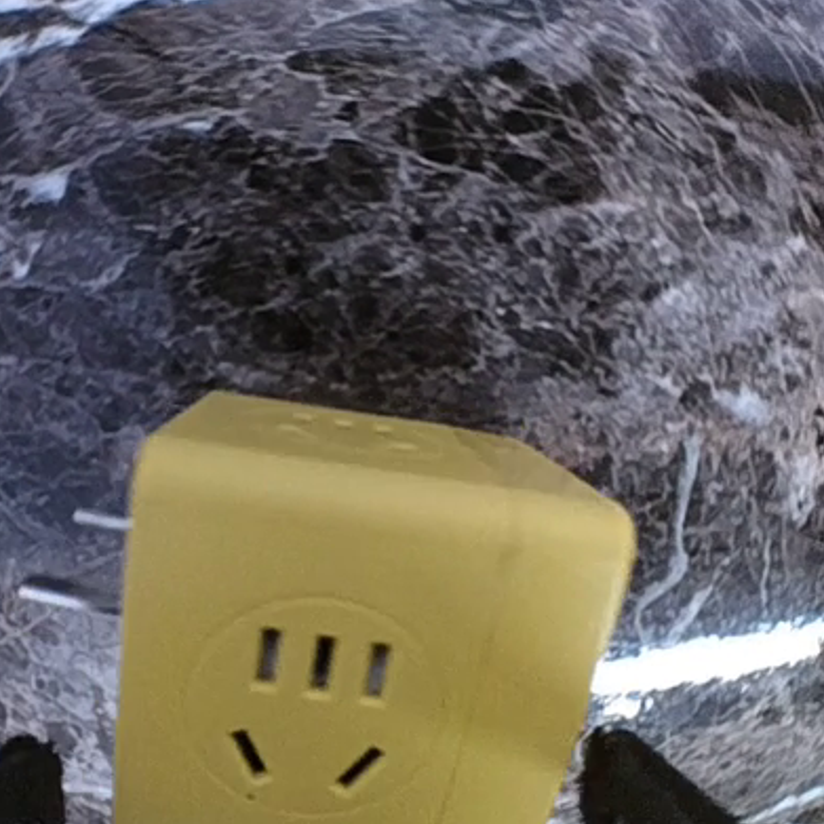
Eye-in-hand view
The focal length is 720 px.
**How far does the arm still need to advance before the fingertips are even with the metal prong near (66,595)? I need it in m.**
0.049 meters.

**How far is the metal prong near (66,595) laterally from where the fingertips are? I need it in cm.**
Left 5.5 centimeters.

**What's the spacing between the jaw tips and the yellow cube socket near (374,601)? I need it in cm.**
3.5 centimeters.

